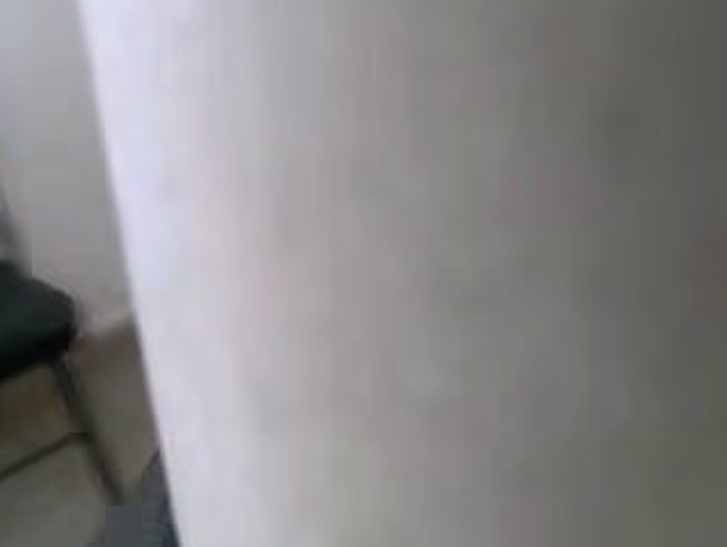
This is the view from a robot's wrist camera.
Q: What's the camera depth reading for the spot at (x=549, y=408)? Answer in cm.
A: The spot at (x=549, y=408) sits about 4.9 cm away.
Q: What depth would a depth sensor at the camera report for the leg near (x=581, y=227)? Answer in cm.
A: Around 4.5 cm.
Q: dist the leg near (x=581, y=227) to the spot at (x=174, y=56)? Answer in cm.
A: They're about 2.2 cm apart.
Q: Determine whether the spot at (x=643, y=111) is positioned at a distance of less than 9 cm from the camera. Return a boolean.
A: True
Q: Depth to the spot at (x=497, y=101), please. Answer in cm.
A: Looks like 4.3 cm.
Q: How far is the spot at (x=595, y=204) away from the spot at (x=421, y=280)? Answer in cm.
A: Roughly 0.9 cm.
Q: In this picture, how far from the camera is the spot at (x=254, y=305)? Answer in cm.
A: Roughly 5.1 cm.
